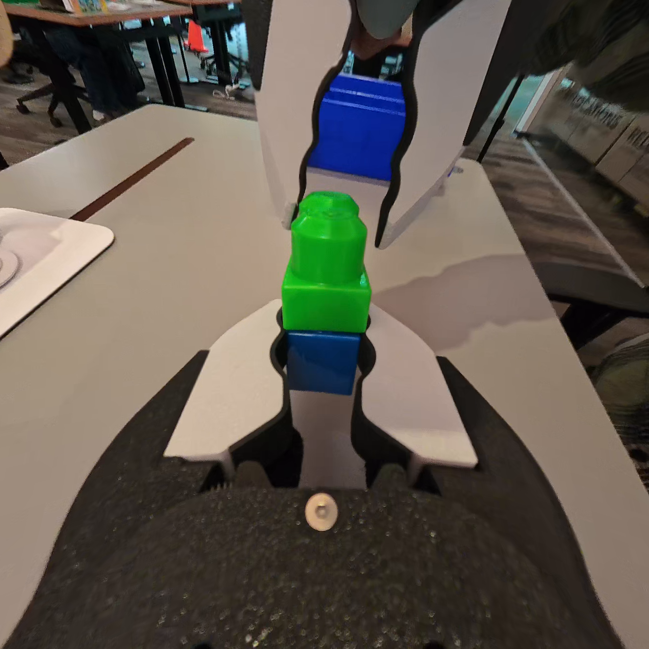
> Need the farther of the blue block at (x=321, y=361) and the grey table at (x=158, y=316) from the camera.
grey table
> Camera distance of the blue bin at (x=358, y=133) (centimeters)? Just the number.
44.0
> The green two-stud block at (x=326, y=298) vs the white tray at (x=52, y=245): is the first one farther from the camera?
No
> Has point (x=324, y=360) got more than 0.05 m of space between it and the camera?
Yes
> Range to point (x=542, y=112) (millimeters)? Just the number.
3263
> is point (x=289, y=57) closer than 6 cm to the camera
No
